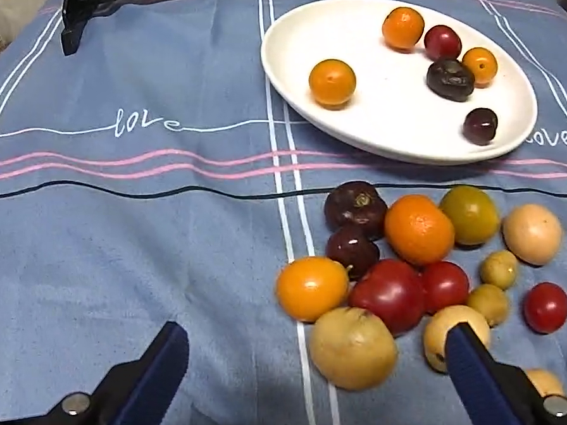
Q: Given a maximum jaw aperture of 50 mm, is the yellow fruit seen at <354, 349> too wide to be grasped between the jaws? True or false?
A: false
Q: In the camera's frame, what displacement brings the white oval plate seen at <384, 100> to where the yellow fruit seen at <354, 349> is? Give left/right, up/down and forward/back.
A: left 42 mm, down 164 mm, back 149 mm
